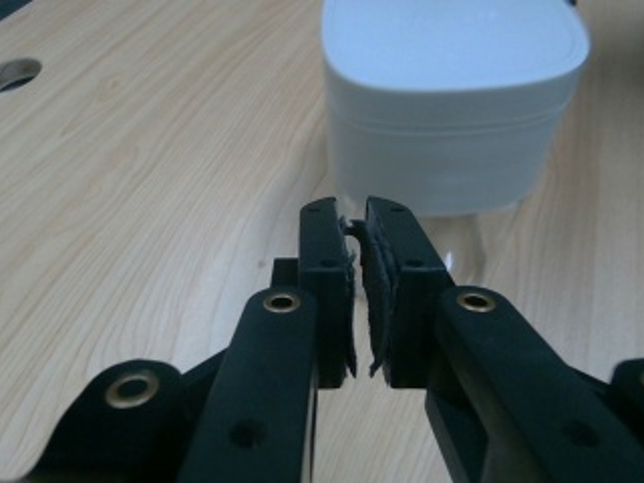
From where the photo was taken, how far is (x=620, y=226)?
0.22 m

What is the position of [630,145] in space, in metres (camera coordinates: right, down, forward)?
(0.182, -0.056, 0.256)

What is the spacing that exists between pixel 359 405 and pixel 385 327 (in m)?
0.10

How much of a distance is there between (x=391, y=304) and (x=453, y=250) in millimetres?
143

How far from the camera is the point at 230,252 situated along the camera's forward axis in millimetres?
229

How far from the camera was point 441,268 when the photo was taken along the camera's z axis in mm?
83

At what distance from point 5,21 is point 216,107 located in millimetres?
277

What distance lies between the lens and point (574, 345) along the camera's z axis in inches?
7.34

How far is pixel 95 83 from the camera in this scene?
33.6cm

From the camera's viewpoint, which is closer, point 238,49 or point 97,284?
point 97,284

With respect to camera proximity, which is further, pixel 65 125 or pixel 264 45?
pixel 264 45

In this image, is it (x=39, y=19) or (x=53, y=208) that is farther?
(x=39, y=19)

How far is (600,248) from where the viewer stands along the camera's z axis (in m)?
0.21

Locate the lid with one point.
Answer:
[451, 91]

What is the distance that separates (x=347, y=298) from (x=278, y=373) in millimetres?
27

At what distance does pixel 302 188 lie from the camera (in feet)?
0.83

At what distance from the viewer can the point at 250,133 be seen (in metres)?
0.29

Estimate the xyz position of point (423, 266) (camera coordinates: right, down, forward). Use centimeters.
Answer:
(1.9, 0.5, 8.3)
